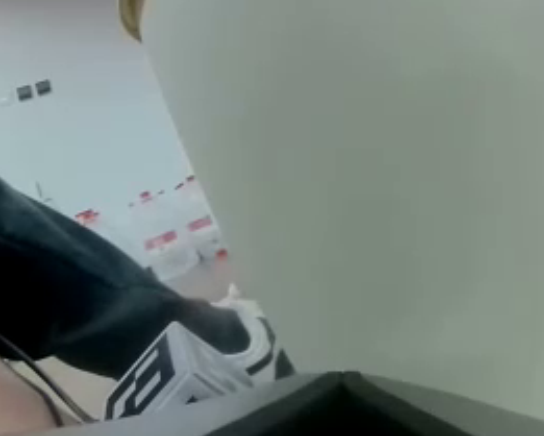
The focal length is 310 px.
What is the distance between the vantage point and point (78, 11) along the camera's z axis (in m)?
2.02

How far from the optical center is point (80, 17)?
79.97 inches

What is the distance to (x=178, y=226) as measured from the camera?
6.855 ft

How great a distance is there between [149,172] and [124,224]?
405 mm

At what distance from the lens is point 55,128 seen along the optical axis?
76.67 inches

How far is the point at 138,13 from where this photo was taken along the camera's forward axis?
0.16 m

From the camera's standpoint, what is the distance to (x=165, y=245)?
200.7cm

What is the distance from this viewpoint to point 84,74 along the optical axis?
2.04 meters

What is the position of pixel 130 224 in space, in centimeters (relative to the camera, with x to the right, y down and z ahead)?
(-90.0, 4.1, 199.5)

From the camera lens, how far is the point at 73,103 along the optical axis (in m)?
2.01

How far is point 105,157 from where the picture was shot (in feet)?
6.79

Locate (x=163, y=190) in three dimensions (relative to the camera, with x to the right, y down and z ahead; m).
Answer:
(-0.751, -0.183, 2.194)

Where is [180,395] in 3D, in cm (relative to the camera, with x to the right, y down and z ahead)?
(-3.8, 6.9, 11.7)
